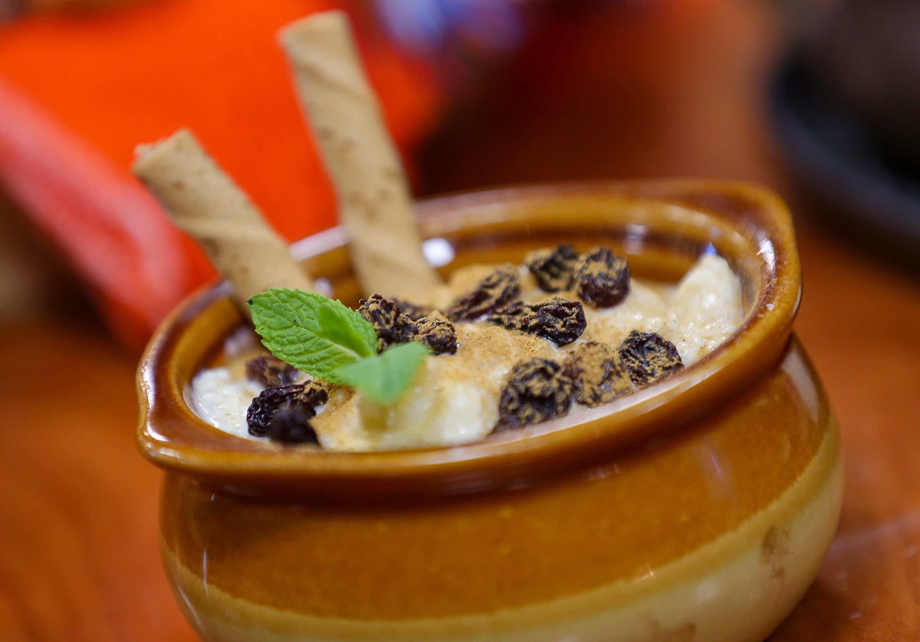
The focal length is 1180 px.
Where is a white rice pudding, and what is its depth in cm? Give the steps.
Position in the image: (488, 364)
Opposite edges: (212, 424), (737, 295)
Size in pixels = sqrt((737 - 212)^2 + (424 - 295)^2) = 541 px
Physical size ≈ 8.8 cm
Distance = focal length * physical size / size in pixels = 1180 * 8.8 / 541 = 19.2 cm
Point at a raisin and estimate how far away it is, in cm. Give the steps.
Position in the image: (544, 319)
Opposite edges: (488, 315), (587, 322)
Size in pixels = sqrt((587 - 488)^2 + (322 - 315)^2) = 99 px
Physical size ≈ 1.7 cm
Distance = focal length * physical size / size in pixels = 1180 * 1.7 / 99 = 20.3 cm
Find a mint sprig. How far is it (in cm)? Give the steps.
Position in the image: (333, 343)
Opposite edges: (248, 301), (410, 382)
Size in pixels = sqrt((410 - 248)^2 + (382 - 301)^2) = 181 px
Physical size ≈ 2.9 cm
Distance = focal length * physical size / size in pixels = 1180 * 2.9 / 181 = 18.9 cm
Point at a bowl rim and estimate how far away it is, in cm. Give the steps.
Position in the image: (527, 442)
Opposite edges: (150, 460), (799, 290)
Size in pixels = sqrt((799 - 150)^2 + (460 - 290)^2) = 671 px
Physical size ≈ 9.1 cm
Distance = focal length * physical size / size in pixels = 1180 * 9.1 / 671 = 16.0 cm
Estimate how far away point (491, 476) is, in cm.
15.4
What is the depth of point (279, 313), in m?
0.192
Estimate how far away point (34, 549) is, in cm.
24.5
